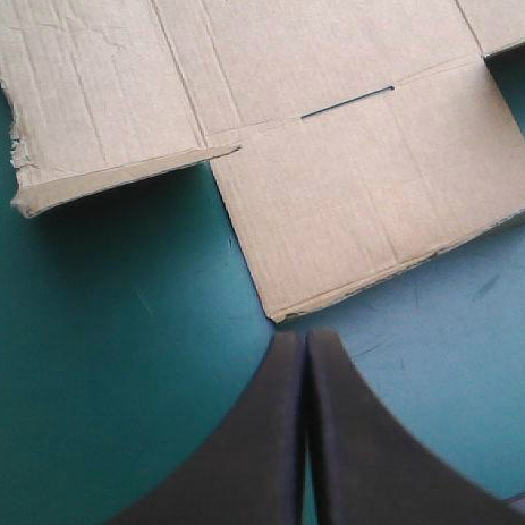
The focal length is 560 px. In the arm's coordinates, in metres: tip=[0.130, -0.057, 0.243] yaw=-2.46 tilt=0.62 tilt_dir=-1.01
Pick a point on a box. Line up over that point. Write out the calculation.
Box: pixel (371, 172)
Going straight down, the gripper lands at: (276, 370)
Offset right in the picture ≈ 0.055 m
Offset up in the picture ≈ 0.106 m
Picture right, in the arm's axes = (cos(yaw), sin(yaw)) = (cos(-2.46), sin(-2.46)) = (-0.777, -0.630)
Picture up, in the arm's axes = (-sin(yaw), cos(yaw)) = (0.630, -0.777)
Move = offset right × picture right + offset up × picture up = 0.055 × (-0.777, -0.630) + 0.106 × (0.630, -0.777) = (0.024, -0.117) m
Target = tip + move = (0.130, -0.057) + (0.024, -0.117) = (0.154, -0.174) m
Distance to move = √(0.024² + (-0.117)²) = 0.119 m
Already lined up (within 0.02 m)? 0.119 ≥ 0.02, so no
